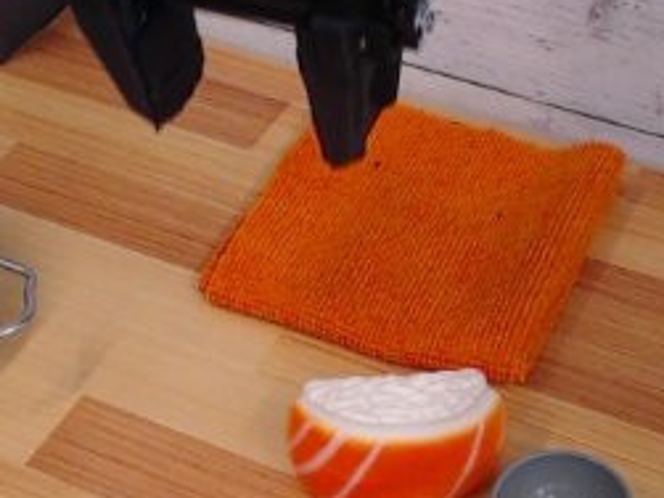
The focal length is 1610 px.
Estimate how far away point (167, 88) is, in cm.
42.0
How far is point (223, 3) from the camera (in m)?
0.384
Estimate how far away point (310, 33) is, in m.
0.363
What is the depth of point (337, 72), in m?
0.370
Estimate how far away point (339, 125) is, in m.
0.387
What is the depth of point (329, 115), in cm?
38.5
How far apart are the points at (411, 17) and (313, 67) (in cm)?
2.6
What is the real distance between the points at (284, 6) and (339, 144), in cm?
3.8
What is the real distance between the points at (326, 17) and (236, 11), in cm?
3.2
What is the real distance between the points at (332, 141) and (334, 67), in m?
0.029
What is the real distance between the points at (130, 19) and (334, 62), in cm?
5.9
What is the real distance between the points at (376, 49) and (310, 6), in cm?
1.8
